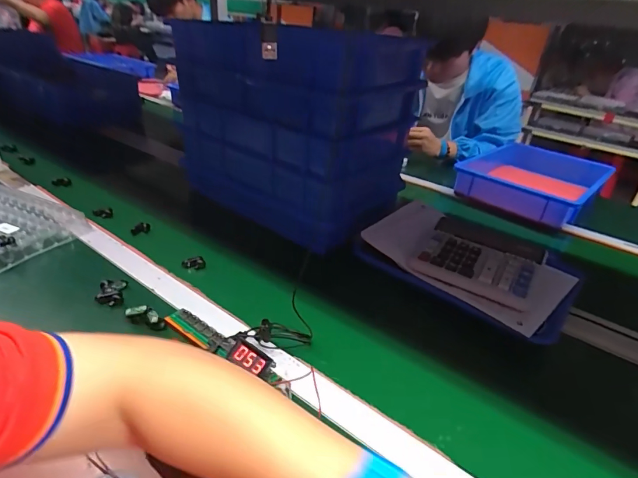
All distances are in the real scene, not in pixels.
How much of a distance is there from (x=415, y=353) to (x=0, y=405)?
17.70 inches

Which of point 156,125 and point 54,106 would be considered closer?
point 54,106

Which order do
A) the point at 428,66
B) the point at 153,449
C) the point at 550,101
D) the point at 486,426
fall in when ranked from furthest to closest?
the point at 550,101
the point at 428,66
the point at 486,426
the point at 153,449

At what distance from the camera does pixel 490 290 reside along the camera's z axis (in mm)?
585

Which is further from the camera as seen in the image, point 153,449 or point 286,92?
point 286,92

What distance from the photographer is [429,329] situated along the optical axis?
27.76 inches

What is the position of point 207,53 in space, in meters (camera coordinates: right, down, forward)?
(-0.184, -0.308, 0.644)

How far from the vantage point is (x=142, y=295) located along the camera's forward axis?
582 mm

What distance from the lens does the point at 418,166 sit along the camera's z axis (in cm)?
124.9

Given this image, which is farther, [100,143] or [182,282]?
[100,143]

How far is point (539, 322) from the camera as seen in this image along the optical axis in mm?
546

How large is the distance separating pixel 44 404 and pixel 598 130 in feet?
8.895

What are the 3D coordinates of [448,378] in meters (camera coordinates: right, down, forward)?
(0.166, 0.179, 0.498)

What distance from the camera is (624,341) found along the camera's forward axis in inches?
21.97

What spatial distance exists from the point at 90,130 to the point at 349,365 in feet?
3.352

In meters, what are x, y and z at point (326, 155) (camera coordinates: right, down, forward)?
(0.012, -0.131, 0.614)

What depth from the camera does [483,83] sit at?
121.8 centimetres

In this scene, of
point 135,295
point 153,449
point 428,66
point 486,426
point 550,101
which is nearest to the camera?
point 153,449

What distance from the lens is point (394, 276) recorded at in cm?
64.9

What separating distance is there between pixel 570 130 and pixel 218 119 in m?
2.264

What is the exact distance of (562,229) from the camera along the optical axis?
0.852 metres

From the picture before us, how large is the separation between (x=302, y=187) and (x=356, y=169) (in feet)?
0.330

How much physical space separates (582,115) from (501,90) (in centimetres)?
142.4
